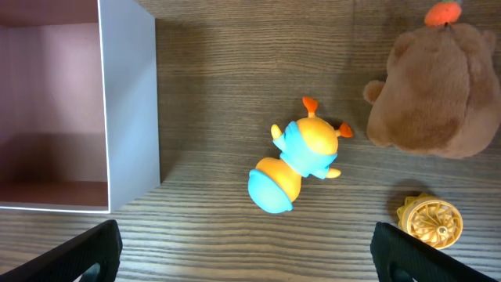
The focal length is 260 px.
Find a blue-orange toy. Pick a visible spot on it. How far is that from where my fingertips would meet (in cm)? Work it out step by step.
Where the fingertips would meet: pixel (247, 233), depth ≈ 9.5 cm
Blue-orange toy: pixel (307, 144), depth ≈ 22.7 cm
Ahead = object depth − fingertip depth = 22.7 − 9.5 = 13.2 cm
Right of the fingertips ≈ 5.3 cm
Down from the fingertips ≈ -3.1 cm
Total distance = √(ahead² + right² + down²) = √(13.2² + 5.3² + (-3.1)²) = 14.6 cm
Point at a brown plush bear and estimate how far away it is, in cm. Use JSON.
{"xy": [435, 117], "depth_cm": 18.3}
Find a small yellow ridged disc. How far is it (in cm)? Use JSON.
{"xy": [430, 218], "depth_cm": 24.1}
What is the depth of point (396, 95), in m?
0.205
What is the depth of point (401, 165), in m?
0.264
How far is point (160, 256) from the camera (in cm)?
30.4
